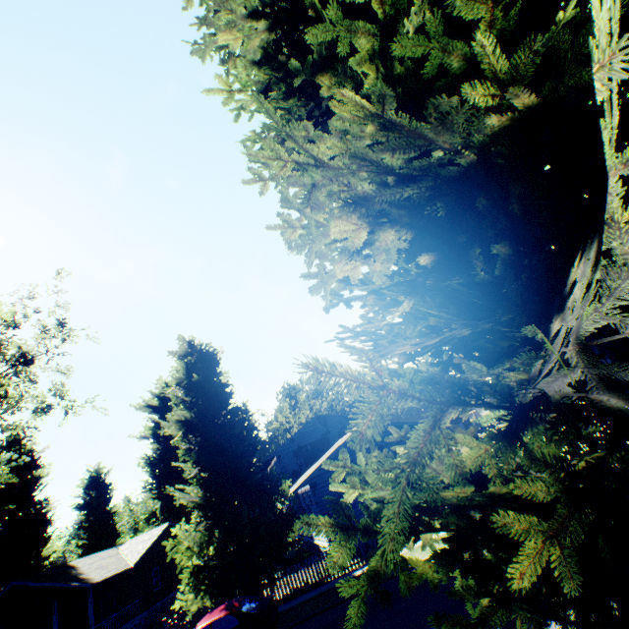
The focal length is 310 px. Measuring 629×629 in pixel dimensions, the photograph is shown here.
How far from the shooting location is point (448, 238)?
3.11 meters

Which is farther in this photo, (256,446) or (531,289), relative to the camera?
(256,446)

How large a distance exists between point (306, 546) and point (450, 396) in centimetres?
3176

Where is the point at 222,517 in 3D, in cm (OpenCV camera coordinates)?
(-508, 1122, 1739)

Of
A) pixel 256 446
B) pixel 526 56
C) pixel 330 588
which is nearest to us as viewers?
pixel 526 56

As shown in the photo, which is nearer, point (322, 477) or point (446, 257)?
point (446, 257)

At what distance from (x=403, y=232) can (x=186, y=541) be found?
1853 cm

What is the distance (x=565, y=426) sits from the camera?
2.03 m

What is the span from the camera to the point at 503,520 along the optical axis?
157 centimetres

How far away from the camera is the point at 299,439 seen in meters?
31.5

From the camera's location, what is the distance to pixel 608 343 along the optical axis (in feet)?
10.7

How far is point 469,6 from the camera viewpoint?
234 cm

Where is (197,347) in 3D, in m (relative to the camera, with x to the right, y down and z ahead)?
(-8.10, 2.27, 21.69)

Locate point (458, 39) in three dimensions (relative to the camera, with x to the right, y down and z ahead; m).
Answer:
(1.30, -2.48, 2.84)

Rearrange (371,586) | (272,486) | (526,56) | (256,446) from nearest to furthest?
(526,56) < (371,586) < (272,486) < (256,446)

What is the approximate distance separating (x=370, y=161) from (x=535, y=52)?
1.27 meters

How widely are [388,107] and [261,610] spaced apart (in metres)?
16.2

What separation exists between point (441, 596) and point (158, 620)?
28.3 metres

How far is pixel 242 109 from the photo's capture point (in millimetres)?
5801

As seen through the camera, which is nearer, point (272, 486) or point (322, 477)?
point (272, 486)

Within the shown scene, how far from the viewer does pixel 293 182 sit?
4969 millimetres

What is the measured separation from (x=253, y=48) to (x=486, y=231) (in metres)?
4.64

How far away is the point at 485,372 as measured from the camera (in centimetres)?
266
